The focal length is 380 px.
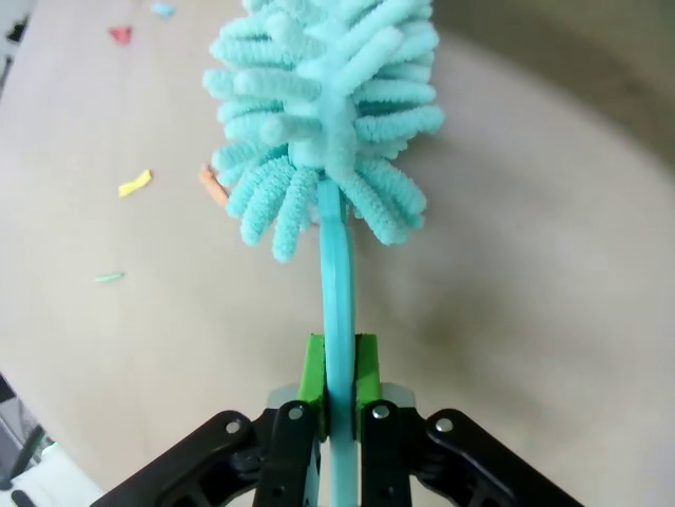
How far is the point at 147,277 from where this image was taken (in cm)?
21.9

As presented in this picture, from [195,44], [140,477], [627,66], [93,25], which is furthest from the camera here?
[93,25]

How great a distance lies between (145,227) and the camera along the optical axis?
21.5cm

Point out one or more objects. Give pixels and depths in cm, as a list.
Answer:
- duster [328, 117]: 10.3 cm

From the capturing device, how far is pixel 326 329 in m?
0.118

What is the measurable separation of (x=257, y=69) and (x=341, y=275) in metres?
0.066

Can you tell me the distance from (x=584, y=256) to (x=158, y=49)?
10.65 inches

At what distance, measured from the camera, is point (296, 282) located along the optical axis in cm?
19.2

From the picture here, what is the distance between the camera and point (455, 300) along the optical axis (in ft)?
0.564

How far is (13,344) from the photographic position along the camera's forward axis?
28.9 centimetres

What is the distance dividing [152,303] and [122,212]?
6.2 centimetres

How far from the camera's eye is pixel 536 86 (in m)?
0.150

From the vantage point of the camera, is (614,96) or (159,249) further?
(159,249)

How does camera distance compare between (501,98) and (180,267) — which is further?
(180,267)

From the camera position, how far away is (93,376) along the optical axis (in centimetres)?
25.0

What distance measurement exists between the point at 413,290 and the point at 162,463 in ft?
0.429

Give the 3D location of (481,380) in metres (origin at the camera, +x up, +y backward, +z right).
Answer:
(-0.059, -0.172, 0.071)

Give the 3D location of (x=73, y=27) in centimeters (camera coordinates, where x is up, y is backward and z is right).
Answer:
(19.5, -22.1, -22.3)
